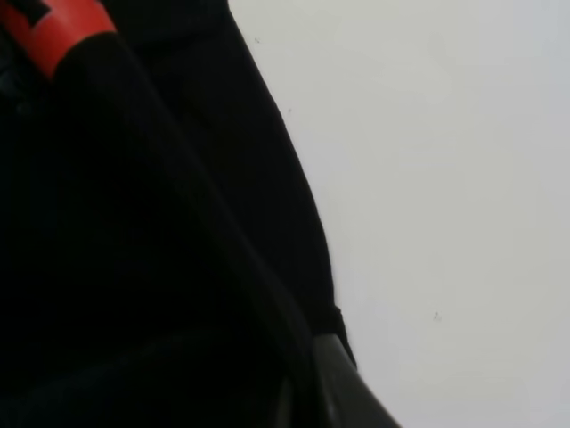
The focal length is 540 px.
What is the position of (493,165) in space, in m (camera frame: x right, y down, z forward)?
(0.084, -0.020, 0.222)

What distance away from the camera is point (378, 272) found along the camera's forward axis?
8.09 inches

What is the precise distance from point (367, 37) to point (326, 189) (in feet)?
0.205

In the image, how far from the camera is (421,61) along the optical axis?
218 mm

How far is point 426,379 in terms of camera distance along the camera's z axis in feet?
0.682

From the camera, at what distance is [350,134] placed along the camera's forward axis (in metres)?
0.206

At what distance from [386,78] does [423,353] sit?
0.352 feet

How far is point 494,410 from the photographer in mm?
215

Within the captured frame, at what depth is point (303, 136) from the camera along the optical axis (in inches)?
7.87

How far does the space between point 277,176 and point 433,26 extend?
9.4 cm

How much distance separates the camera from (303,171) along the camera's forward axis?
0.637 ft

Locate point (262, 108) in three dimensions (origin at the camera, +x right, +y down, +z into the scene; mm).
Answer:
(-9, -37, 189)

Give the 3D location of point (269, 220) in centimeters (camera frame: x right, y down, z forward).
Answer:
(-0.6, 0.2, 18.6)

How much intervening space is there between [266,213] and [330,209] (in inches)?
1.11

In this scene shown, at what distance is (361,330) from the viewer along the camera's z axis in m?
0.201

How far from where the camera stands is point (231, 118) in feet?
0.608

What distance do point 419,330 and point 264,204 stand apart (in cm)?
7.9

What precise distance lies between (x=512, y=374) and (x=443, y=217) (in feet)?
0.225
